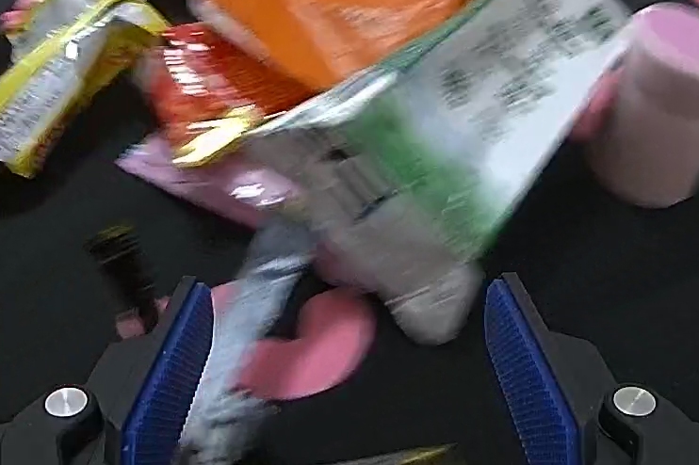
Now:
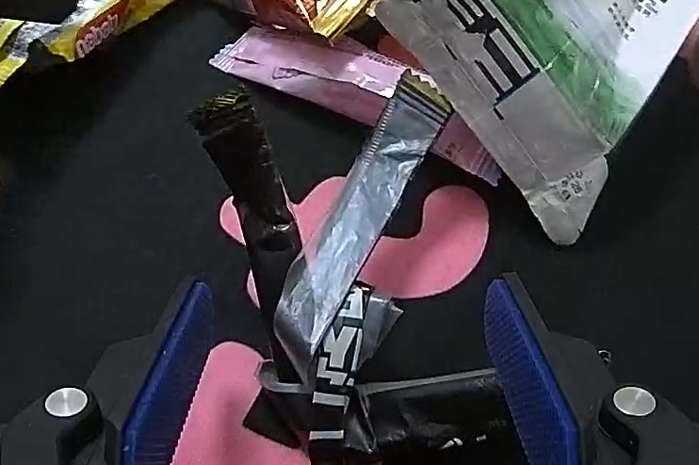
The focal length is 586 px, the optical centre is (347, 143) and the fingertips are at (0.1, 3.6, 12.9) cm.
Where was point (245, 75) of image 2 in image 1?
[150, 179]
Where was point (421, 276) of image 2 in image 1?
[298, 377]
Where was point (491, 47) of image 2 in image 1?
[342, 176]
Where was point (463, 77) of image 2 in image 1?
[321, 202]
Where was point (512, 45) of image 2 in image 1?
[362, 173]
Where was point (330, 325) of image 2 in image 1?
[201, 431]
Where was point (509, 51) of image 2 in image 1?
[358, 178]
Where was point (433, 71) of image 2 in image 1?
[296, 195]
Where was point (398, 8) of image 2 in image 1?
[258, 143]
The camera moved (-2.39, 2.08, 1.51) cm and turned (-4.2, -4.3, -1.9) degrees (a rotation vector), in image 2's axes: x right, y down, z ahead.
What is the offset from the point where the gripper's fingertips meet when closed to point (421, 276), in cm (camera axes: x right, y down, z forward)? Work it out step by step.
Same point in image 1: (298, 377)
Lens distortion: noticeable, but triangulation still works here
Corrected for the turn = (298, 377) rotated by (4.2, 4.3, 1.9) degrees = (336, 327)
Shift in x = 336 - 421 = -85 px
Pixels from centre = 336 - 347 = -11 px
Depth = (focal length × move right - pixels from centre × move ahead) / shift = (586 × (-2.39) - (-11) × 1.51) / (-85) = (-1400.54 - (-16.61)) / (-85) = -1383.93 / (-85) = 16.3 cm
Right of the camera = (x - centre x) × depth / focal length = (421 - 347) × 16.3 / 586 = 2.1 cm
Down from the camera = (y - centre y) × depth / focal length = (276 - 143) × 16.3 / 586 = 3.7 cm
Offset = (right, down, depth) - fingertips = (2.1, 3.7, 16.3) - (0.1, 3.6, 12.9) = (2.0, 0.1, 3.4) cm
Would closing now pinch that exact spot? no
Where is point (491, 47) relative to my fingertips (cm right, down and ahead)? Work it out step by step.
Same point in image 1: (342, 176)
Lens distortion: small
Corrected for the turn = (342, 176) rotated by (4.2, 4.3, 1.9) degrees = (386, 134)
Shift in x = 386 - 491 = -105 px
Pixels from centre = 386 - 347 = 39 px
Depth = (focal length × move right - pixels from centre × move ahead) / shift = (586 × (-2.39) - 39 × 1.51) / (-105) = (-1400.54 - 58.89) / (-105) = -1459.43 / (-105) = 13.9 cm
Right of the camera = (x - centre x) × depth / focal length = (491 - 347) × 13.9 / 586 = 3.4 cm
Down from the camera = (y - centre y) × depth / focal length = (47 - 143) × 13.9 / 586 = -2.3 cm
Offset = (right, down, depth) - fingertips = (3.4, -2.3, 13.9) - (0.1, 3.6, 12.9) = (3.3, -5.9, 1.0) cm
Would closing now pinch that exact spot? no
